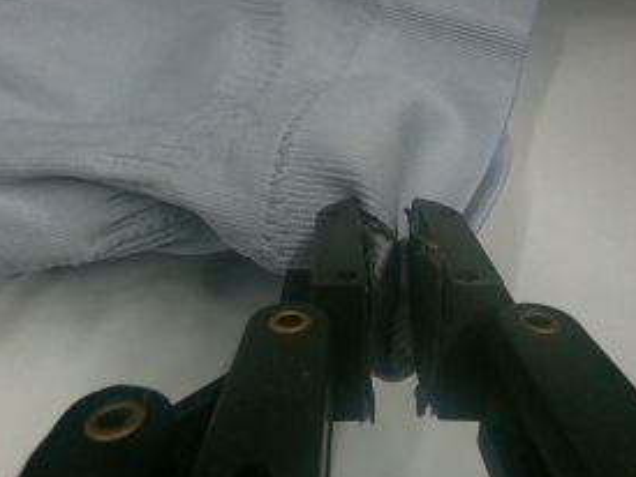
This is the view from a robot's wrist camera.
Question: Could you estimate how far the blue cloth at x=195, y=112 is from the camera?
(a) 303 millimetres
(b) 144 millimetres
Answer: (b) 144 millimetres

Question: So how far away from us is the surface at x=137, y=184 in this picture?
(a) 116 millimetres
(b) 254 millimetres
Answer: (a) 116 millimetres

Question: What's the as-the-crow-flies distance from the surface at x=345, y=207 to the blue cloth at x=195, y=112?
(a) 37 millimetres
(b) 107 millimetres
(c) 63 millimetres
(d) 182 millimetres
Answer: (c) 63 millimetres

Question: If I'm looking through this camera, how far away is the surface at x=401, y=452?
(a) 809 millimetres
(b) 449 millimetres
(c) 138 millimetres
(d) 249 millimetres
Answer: (c) 138 millimetres

